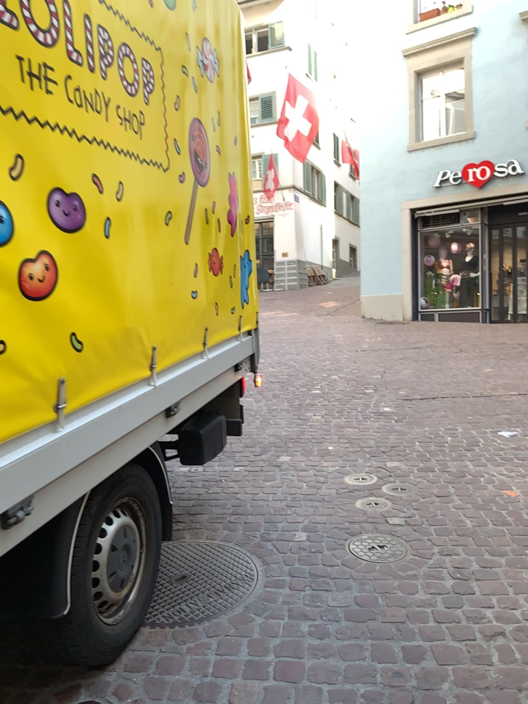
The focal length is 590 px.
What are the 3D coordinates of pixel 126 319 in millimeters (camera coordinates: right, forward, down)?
(-456, 1936, -102)

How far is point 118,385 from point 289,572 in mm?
1253

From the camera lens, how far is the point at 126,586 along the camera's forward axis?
216 cm

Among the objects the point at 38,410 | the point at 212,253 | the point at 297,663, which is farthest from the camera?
the point at 212,253

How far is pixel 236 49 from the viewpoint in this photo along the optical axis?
2986 millimetres

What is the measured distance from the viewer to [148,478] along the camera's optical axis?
2.36 metres

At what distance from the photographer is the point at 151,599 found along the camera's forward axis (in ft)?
7.84

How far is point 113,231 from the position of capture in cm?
182

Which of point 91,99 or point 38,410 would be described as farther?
point 91,99

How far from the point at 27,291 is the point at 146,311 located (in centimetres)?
68

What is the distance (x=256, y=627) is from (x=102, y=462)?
93cm

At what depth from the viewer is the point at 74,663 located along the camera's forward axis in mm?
2023

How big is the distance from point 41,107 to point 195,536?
2190 mm

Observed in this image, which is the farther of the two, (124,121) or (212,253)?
(212,253)

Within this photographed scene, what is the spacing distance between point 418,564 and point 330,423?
7.64 feet

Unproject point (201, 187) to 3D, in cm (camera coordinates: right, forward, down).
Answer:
(-29, 262, -73)

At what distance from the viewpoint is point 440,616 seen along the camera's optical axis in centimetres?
223

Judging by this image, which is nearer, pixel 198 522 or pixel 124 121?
pixel 124 121

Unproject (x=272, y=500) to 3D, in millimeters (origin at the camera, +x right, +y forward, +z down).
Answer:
(41, 3412, 873)

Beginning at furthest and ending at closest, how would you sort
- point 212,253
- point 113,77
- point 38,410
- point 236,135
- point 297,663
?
point 236,135
point 212,253
point 297,663
point 113,77
point 38,410

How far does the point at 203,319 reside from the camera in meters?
2.75

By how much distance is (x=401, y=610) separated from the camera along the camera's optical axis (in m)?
2.28

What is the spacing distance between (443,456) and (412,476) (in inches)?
17.3
